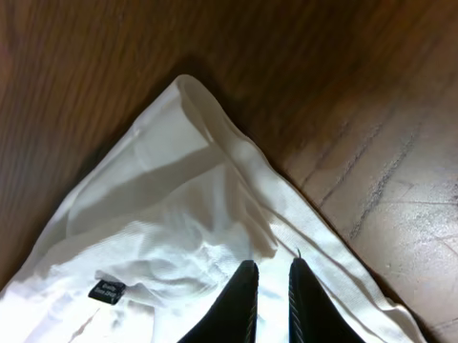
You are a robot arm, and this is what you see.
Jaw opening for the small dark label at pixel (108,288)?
It measures about 15 millimeters.
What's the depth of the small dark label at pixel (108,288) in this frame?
162 millimeters, roughly.
